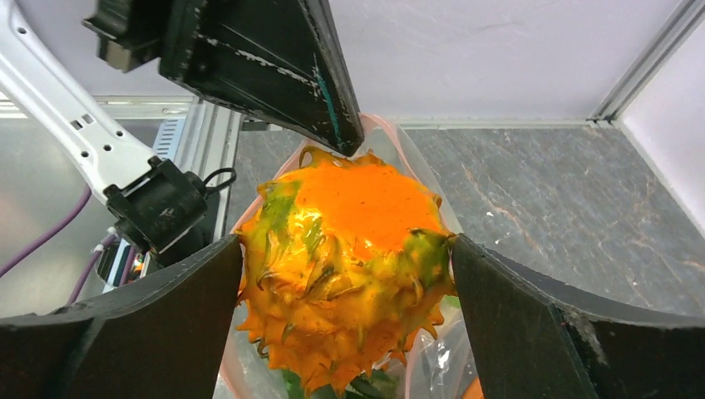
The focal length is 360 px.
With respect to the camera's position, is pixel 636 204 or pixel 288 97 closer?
pixel 288 97

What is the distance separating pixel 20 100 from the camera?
30.4cm

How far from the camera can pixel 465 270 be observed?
130 mm

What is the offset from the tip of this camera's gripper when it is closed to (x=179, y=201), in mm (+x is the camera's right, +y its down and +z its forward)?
(-169, -16, 206)

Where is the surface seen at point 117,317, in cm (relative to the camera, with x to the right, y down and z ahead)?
(-4.5, 2.3, 6.9)

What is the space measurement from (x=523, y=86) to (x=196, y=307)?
2.365ft

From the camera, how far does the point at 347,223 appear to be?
12.7 centimetres

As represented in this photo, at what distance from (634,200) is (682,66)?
0.793ft

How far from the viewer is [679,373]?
0.05 metres

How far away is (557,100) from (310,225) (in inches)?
29.27

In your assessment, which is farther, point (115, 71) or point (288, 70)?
point (115, 71)

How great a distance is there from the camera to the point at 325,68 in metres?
0.14

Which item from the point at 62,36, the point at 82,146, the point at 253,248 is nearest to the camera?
the point at 253,248

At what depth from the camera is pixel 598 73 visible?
65.8cm

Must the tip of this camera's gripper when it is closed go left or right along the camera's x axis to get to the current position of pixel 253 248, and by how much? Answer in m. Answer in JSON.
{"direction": "left", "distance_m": 0.035}

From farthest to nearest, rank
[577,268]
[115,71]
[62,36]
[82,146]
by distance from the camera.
1. [115,71]
2. [62,36]
3. [577,268]
4. [82,146]

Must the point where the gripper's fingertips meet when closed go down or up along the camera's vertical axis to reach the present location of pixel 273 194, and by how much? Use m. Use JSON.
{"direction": "up", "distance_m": 0.019}

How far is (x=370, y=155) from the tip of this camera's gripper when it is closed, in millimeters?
43

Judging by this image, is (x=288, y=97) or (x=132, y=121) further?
(x=132, y=121)

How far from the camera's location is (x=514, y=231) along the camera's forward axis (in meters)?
0.52

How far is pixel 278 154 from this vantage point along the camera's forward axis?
0.57m

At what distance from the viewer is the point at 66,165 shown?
0.53 metres

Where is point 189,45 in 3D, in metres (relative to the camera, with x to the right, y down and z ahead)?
(-0.057, -0.055, 0.126)

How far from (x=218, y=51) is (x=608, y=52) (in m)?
0.72

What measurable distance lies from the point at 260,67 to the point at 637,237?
0.60 metres

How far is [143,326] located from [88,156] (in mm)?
316

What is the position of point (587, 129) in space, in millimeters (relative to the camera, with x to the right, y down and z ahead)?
(439, -133, 662)
